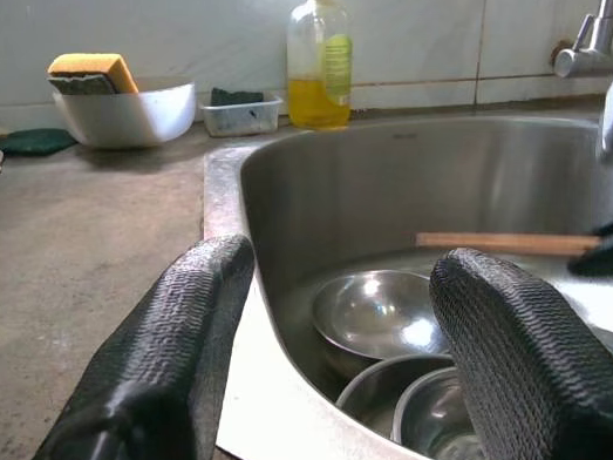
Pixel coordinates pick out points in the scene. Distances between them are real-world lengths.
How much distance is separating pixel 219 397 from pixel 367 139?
1.615ft

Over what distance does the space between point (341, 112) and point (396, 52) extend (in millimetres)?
128

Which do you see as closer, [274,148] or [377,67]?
[274,148]

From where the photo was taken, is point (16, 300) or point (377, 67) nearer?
point (16, 300)

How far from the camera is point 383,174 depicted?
0.552 metres

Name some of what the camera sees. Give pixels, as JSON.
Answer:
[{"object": "wooden chopstick", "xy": [508, 243]}]

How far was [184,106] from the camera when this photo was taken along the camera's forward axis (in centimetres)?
47.2

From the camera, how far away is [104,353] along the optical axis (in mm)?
63

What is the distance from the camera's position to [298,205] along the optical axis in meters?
0.502

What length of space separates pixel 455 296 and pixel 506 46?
2.019 ft

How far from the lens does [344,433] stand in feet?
0.466

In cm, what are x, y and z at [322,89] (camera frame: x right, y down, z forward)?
(1.8, -15.1, 51.1)

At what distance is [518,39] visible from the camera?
60.6cm

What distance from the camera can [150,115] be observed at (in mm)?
444

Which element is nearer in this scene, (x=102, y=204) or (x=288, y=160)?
(x=102, y=204)

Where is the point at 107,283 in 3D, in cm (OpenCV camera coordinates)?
(-9.5, 2.5, 23.0)

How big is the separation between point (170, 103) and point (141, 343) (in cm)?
42.6

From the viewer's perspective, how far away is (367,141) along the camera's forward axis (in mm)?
543
